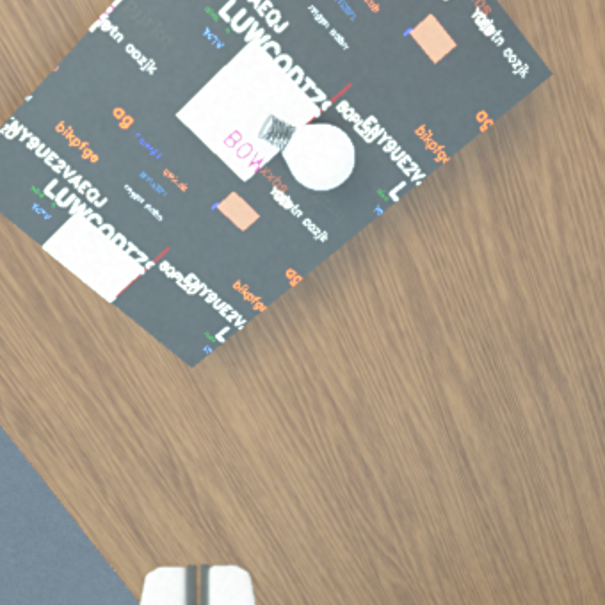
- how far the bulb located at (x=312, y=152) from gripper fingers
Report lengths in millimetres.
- 186 millimetres
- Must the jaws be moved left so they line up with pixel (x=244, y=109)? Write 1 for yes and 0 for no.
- 0
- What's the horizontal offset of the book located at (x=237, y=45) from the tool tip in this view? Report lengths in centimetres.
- Right by 1.7 centimetres
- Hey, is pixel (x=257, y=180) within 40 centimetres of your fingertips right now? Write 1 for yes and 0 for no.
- 1
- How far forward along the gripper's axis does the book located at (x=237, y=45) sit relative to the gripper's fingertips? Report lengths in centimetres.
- 20.4 centimetres
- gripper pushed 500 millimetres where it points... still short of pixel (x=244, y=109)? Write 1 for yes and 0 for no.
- 0
